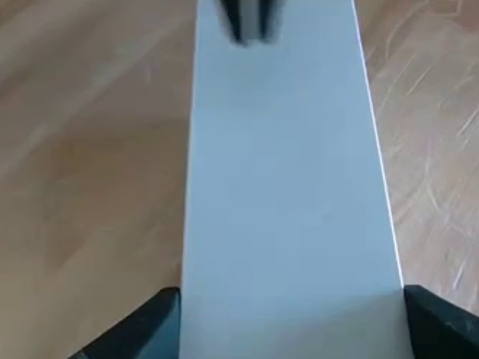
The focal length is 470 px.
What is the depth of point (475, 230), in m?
0.18
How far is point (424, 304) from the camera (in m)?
0.10
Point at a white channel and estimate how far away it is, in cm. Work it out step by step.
Location: (288, 188)
Opposite edges: (183, 241), (395, 241)
Size in the image = 395 − 183 = 212 px
True size ≈ 4.7 cm
Depth = focal length × true size / size in the image = 470 × 4.7 / 212 = 10.4 cm
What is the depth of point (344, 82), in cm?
12.9
